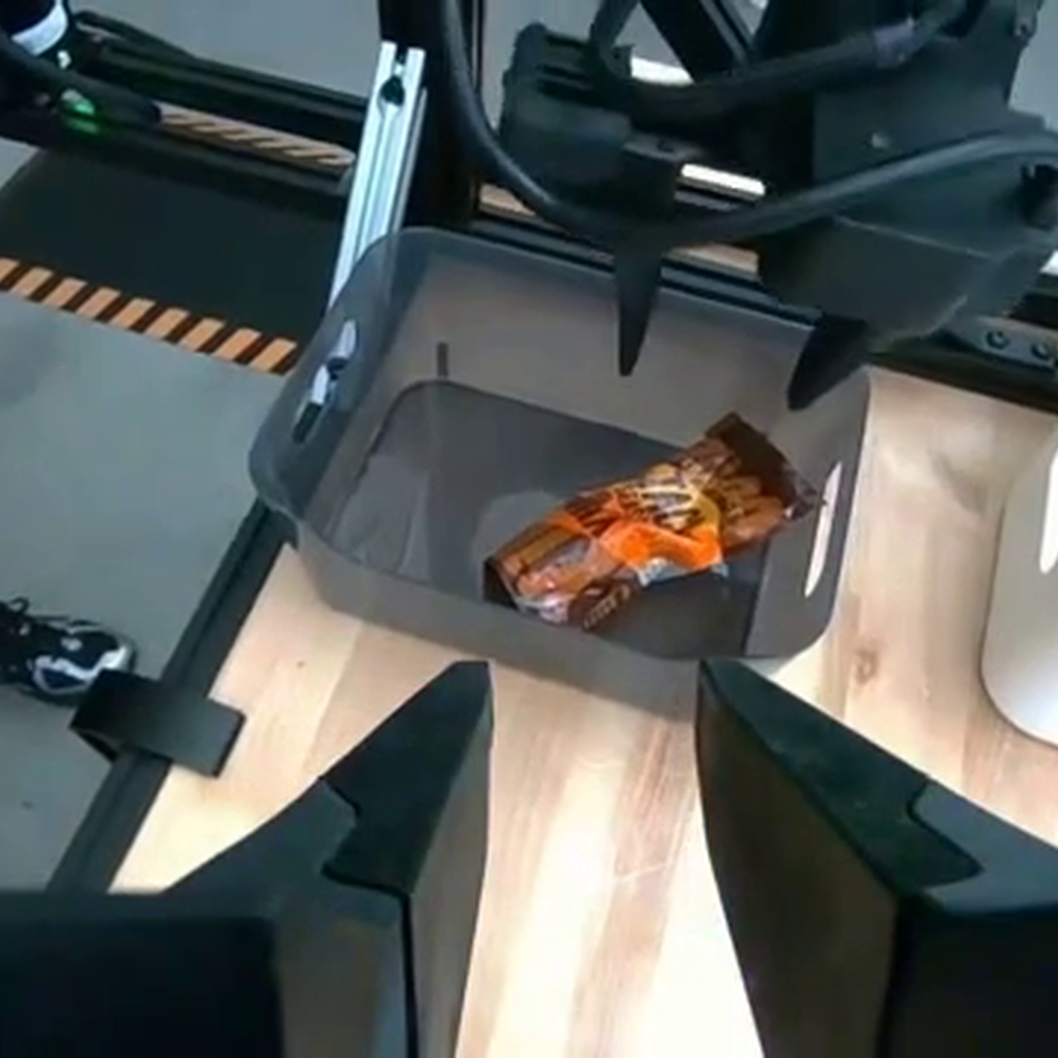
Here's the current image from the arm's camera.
The length of the sachet is what? [centimetres]
11.4

What's the actual width across the sachet? [centimetres]
4.1

Please tell me the depth of the sachet as seen from the camera. [centimetres]
34.4

